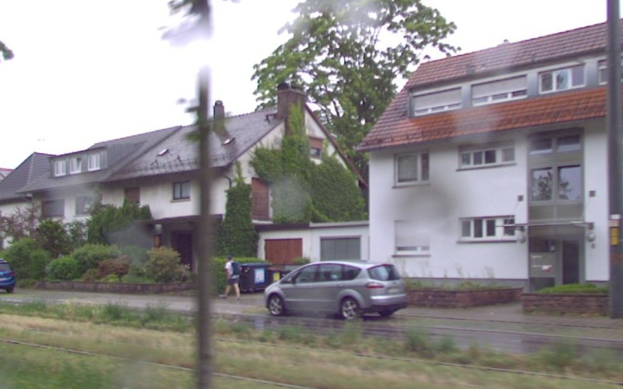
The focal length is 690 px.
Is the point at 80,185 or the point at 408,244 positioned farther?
the point at 80,185

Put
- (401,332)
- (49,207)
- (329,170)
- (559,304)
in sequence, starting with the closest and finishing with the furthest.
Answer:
(401,332)
(559,304)
(329,170)
(49,207)

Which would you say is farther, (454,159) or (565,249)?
(454,159)

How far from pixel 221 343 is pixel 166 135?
118ft

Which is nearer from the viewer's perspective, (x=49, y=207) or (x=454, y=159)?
(x=454, y=159)

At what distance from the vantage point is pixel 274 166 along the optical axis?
1479 inches

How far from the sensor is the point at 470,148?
2692 cm

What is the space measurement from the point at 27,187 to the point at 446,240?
41950 millimetres

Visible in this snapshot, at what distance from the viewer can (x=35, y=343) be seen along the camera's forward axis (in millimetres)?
13632

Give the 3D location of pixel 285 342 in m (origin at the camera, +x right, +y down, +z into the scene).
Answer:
(-0.52, 2.90, 13.62)

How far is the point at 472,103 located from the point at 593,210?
22.7ft

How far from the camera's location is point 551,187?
80.8 feet

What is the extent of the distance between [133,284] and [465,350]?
2419 centimetres

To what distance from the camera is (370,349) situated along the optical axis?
1201cm

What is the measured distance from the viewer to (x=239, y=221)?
3520 centimetres

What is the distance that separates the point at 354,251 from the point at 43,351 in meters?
21.1

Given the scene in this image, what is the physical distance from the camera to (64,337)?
14.8 meters

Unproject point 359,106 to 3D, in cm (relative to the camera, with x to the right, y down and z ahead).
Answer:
(379, -676, 5465)

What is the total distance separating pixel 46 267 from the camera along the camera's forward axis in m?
39.0

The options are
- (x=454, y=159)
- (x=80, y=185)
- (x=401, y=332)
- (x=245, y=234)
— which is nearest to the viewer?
(x=401, y=332)

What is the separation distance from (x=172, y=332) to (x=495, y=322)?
27.2 ft

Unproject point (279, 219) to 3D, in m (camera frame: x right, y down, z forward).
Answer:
(-1.75, 1.36, 37.63)

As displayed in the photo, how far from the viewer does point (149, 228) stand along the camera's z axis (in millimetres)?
38511
